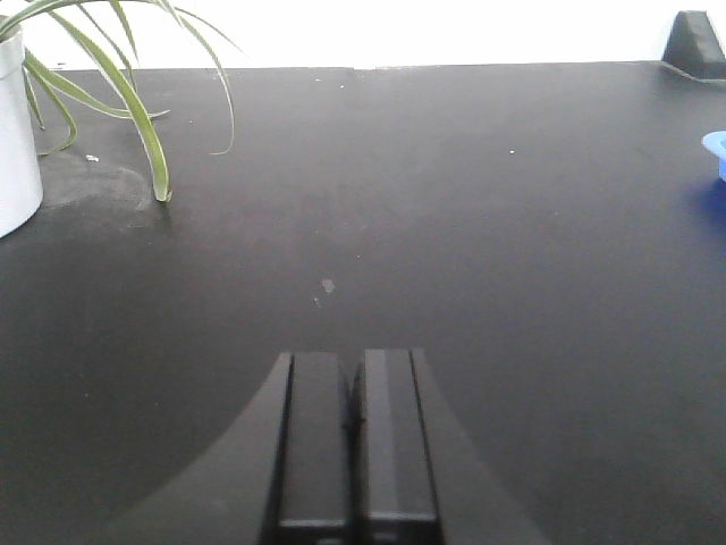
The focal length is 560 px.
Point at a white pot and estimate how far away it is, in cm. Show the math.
Location: (20, 190)
Opposite edges: (21, 41), (21, 224)
Size in pixels = 224 − 41 = 183 px
Actual size ≈ 13.5 cm
Depth = focal length × actual size ÷ size in pixels = 560 × 13.5 ÷ 183 = 41.3 cm
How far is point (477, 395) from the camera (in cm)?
30.1
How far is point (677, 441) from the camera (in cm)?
27.8
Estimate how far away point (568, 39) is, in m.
0.823
